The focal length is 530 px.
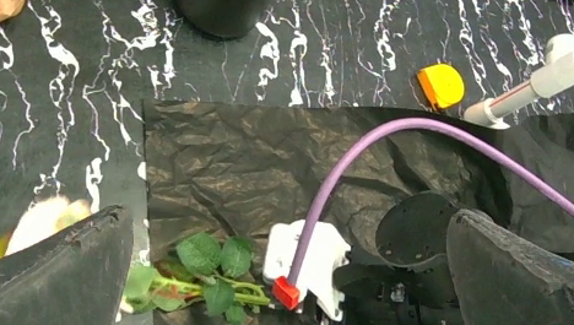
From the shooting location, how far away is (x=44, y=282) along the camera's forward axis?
9.8 centimetres

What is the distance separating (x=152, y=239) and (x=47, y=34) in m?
0.215

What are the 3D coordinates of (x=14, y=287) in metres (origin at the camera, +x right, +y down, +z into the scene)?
(-0.045, 0.021, 0.089)

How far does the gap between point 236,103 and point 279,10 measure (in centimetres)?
14.1

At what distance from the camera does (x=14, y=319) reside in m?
0.088

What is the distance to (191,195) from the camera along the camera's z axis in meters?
0.511

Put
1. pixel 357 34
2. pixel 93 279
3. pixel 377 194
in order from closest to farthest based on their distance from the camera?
pixel 93 279, pixel 377 194, pixel 357 34

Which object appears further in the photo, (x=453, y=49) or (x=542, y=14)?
(x=542, y=14)

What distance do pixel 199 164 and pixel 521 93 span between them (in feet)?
1.264

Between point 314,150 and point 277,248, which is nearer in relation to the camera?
point 277,248

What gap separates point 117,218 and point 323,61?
520mm

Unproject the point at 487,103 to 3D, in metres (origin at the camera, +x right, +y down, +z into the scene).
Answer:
(0.256, -0.075, 0.669)

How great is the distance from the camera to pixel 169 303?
46.9cm

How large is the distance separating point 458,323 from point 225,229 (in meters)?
0.246

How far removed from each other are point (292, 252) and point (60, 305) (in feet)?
0.871

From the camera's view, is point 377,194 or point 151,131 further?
point 377,194

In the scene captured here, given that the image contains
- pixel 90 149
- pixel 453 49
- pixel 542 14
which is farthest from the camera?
pixel 542 14

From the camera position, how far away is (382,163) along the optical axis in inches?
23.86

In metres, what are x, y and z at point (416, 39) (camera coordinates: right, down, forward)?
(0.177, -0.168, 0.718)

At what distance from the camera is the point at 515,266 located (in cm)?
10.3

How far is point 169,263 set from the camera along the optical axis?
1.581 ft

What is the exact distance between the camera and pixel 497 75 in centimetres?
77.3

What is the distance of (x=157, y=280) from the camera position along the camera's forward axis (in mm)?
460
